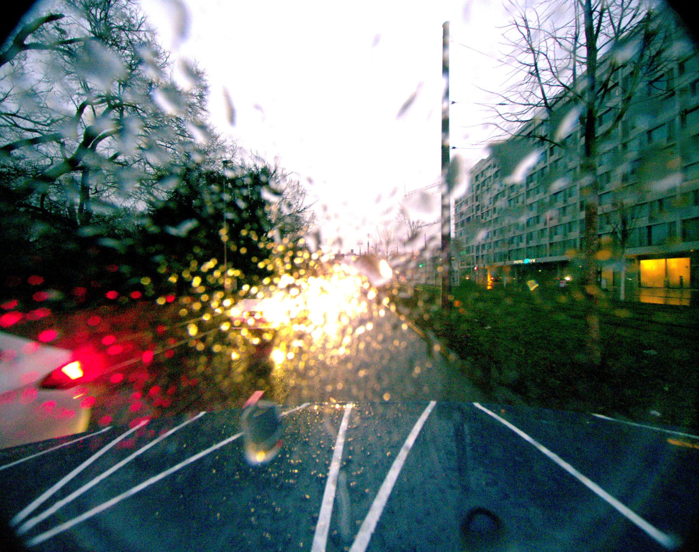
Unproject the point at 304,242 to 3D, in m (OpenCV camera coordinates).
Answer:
(-7.49, -5.85, 39.93)

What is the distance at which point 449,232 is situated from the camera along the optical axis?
323 inches

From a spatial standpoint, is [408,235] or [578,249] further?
[578,249]

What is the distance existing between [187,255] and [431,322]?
11806 millimetres

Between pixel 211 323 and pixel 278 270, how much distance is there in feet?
50.5

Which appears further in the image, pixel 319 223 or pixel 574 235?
pixel 574 235

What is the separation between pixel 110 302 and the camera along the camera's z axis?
845cm

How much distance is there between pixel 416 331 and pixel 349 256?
2056 inches

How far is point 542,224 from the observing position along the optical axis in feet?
149

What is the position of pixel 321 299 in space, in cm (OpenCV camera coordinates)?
(-285, 204, 2400)

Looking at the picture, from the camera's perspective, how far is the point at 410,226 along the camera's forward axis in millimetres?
13348

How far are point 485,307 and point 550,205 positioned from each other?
4503 centimetres

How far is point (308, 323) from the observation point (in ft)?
30.1

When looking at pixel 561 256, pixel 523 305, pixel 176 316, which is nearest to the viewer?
pixel 176 316

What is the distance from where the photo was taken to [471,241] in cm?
7688

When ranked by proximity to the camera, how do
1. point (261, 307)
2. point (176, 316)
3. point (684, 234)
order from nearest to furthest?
point (261, 307)
point (176, 316)
point (684, 234)

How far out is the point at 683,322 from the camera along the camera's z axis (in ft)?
25.3

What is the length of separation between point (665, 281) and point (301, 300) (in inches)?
1707

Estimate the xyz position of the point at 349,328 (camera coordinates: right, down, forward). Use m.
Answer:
(-0.03, 1.62, 7.98)

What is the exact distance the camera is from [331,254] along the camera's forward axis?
191 ft

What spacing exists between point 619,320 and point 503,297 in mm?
8400

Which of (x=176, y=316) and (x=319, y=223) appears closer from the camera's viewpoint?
(x=176, y=316)

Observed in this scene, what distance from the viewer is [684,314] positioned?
929cm
